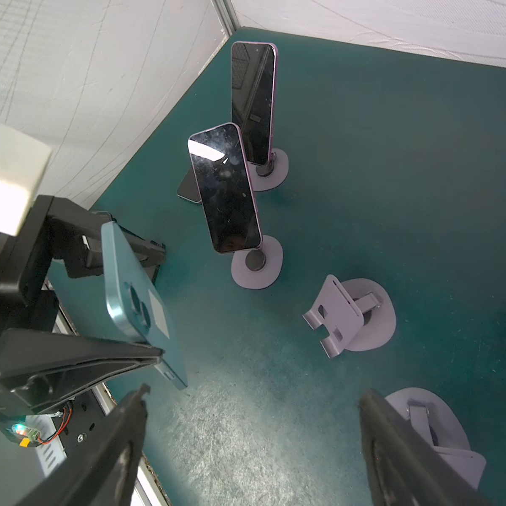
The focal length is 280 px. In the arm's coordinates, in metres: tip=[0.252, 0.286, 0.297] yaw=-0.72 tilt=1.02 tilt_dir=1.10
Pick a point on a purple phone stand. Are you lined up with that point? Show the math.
Purple phone stand: at (353, 310)
Spot straight below the gripper: (338, 408)
Gap right in the picture ≈ 0.036 m
Gap up in the picture ≈ 0.079 m
Picture right, in the arm's axes = (cos(yaw), sin(yaw)) = (cos(-0.72), sin(-0.72)) = (0.752, -0.659)
Picture up, in the arm's axes = (-sin(yaw), cos(yaw)) = (0.659, 0.752)
Move = gap right · picture right + gap up · picture up = 0.036 · (0.752, -0.659) + 0.079 · (0.659, 0.752) = (0.079, 0.036) m
New position = tip + move = (0.252, 0.286) + (0.079, 0.036) = (0.331, 0.322) m
Length of the move = √(0.079² + 0.036²) = 0.087 m
Lined up (within 0.02 m)? 0.087 ≥ 0.02, so no
